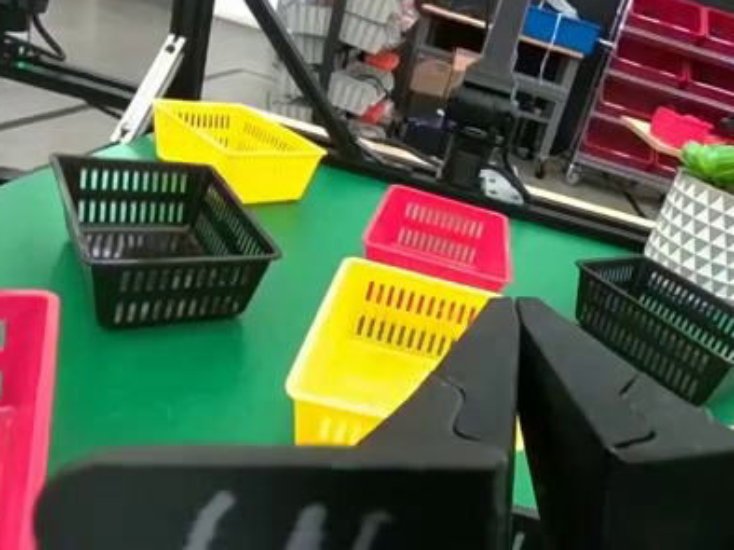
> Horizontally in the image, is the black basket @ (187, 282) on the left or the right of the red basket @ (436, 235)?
left
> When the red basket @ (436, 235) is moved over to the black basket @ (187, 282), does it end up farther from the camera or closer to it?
closer
